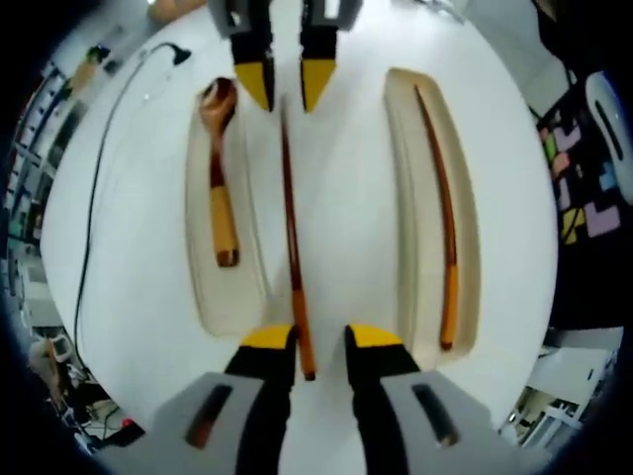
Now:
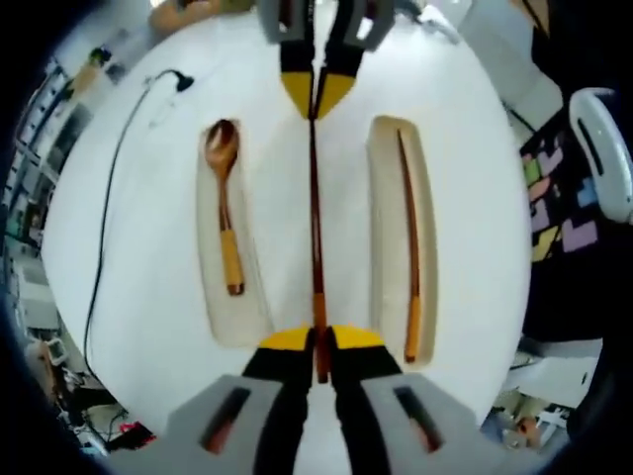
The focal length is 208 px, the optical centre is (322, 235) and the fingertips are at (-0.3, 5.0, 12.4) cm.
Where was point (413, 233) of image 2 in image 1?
[445, 194]
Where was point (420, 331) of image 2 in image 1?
[459, 311]
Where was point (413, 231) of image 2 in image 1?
[445, 191]
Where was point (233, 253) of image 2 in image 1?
[225, 213]
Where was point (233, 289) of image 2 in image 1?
[225, 258]
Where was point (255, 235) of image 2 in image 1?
[255, 202]
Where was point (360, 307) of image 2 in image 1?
[385, 291]
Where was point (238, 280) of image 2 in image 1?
[231, 246]
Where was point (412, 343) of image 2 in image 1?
[449, 327]
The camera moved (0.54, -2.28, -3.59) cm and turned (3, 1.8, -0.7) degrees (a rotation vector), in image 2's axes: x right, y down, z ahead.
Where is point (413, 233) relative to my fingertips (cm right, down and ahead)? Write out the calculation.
In image 1: (445, 194)
Lens distortion: too large to triangulate
Depth: about 16.9 cm
Right of the camera: about 8.0 cm
Down from the camera: about -0.2 cm
From the fingertips = (right, down, depth) - fingertips = (8.0, -0.2, 16.9) - (-0.3, 5.0, 12.4) = (8.3, -5.2, 4.5) cm
Would closing now pinch that exact spot? no
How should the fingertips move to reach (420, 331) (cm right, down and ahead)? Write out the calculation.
In image 1: (459, 311)
Lens distortion: too large to triangulate
Depth: about 14.7 cm
Right of the camera: about 8.3 cm
Down from the camera: about 8.0 cm
From the fingertips = (right, down, depth) - fingertips = (8.3, 8.0, 14.7) - (-0.3, 5.0, 12.4) = (8.6, 3.0, 2.3) cm
Would closing now pinch that exact spot? no
